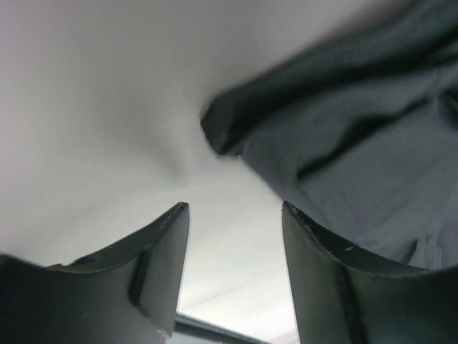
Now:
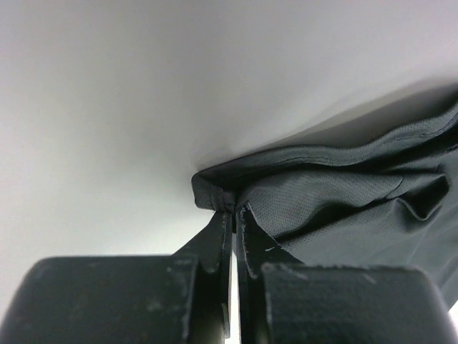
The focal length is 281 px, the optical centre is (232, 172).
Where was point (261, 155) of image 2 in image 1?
moved
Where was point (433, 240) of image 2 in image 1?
out of view
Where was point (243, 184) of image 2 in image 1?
moved
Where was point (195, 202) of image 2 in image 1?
moved
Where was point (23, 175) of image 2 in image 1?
out of view
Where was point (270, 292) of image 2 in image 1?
on the gripper
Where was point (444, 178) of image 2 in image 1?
out of view
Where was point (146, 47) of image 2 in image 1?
out of view
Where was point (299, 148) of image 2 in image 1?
moved
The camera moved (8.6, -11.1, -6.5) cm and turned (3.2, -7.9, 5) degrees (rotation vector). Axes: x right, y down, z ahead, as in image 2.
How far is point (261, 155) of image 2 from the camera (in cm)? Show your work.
Match in image 1: it moved, so can't triangulate
Estimated depth ≈ 13.1 cm
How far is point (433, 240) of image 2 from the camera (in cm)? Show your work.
Match in image 1: out of view, so can't triangulate
Estimated depth ≈ 21.0 cm
